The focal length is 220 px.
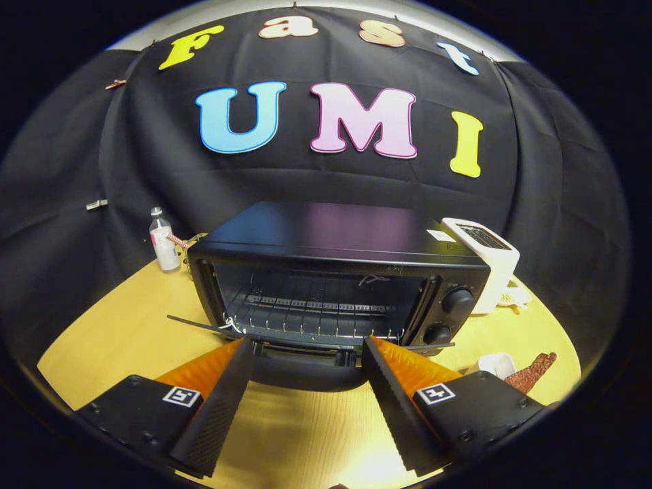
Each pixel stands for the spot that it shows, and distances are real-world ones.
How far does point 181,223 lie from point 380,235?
73.0cm

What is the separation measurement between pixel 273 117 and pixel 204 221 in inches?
18.45

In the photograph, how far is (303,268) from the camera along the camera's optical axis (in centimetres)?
19.8

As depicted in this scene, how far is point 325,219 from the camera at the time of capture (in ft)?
0.964

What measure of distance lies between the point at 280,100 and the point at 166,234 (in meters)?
0.587

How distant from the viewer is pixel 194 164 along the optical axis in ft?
2.012

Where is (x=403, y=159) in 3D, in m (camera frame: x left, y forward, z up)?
(-0.272, 0.682, 0.335)

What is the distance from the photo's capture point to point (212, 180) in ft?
2.143

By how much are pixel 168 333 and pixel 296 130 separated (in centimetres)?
71.6

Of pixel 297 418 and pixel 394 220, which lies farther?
pixel 394 220

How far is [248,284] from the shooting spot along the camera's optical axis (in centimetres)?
33.3

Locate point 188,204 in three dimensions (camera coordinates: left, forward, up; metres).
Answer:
(0.467, 0.648, 0.166)

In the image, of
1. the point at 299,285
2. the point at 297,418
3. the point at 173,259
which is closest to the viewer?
the point at 297,418

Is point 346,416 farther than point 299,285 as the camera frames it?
No

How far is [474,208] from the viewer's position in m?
0.756

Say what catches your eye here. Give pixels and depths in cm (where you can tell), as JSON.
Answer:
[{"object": "white toaster", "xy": [490, 257], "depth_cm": 30.3}, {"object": "small white dish", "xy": [496, 364]}, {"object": "small bottle", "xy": [164, 241]}, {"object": "yellow worktop", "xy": [116, 346]}, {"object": "wire rack", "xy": [316, 309]}, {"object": "toaster oven", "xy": [333, 278]}]

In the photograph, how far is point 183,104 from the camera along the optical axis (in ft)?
1.688

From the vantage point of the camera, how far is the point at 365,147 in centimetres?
66.5
